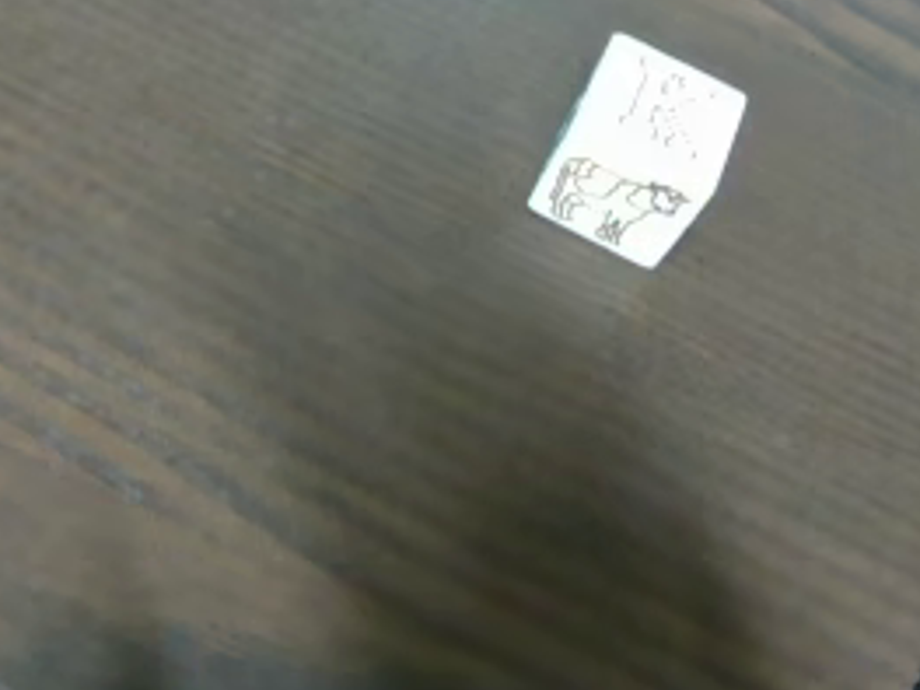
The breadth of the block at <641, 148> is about 1.2in.
